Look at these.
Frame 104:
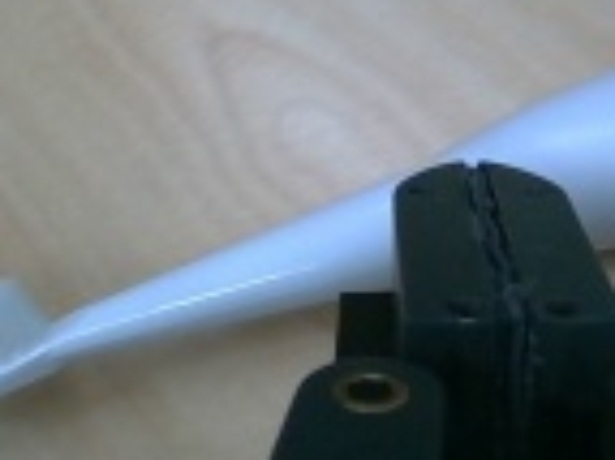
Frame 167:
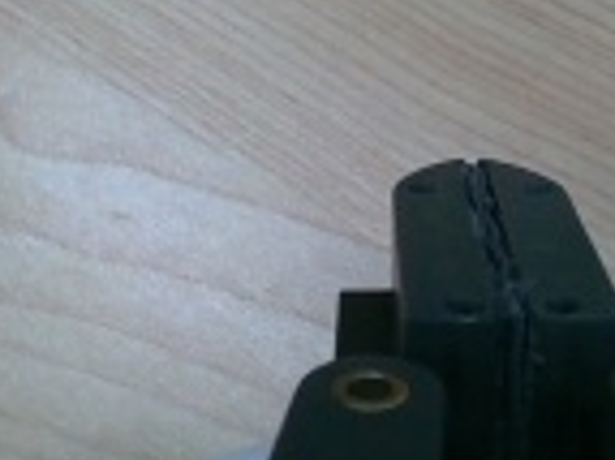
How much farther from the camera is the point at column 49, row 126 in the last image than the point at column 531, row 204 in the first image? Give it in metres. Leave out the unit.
0.052

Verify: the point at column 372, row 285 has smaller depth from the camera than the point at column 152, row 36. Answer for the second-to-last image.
Yes.

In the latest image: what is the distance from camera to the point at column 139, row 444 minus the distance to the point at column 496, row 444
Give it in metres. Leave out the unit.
0.049

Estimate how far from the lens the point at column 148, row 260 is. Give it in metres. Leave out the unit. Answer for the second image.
0.137

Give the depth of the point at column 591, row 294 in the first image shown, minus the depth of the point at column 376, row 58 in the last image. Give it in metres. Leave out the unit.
-0.067

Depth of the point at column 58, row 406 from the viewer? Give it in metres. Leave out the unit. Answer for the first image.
0.145

